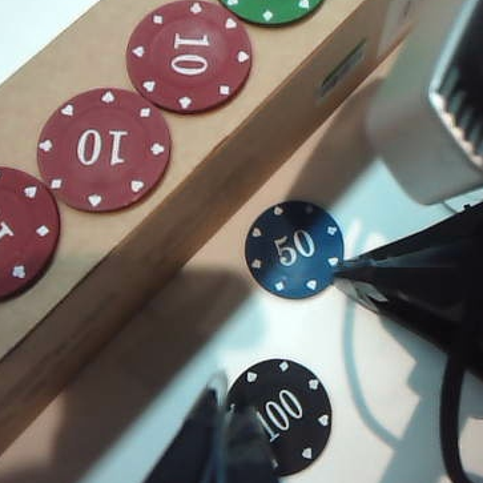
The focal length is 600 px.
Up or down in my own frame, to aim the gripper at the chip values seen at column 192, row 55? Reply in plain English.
In the gripper's own frame, the vertical direction toward the chip values seen at column 192, row 55 is up.
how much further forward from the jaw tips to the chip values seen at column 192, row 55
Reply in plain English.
To be level with the chip values seen at column 192, row 55, the gripper must still advance 0.114 m.
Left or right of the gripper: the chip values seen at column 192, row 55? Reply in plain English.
To center on the chip values seen at column 192, row 55, the arm must translate left.
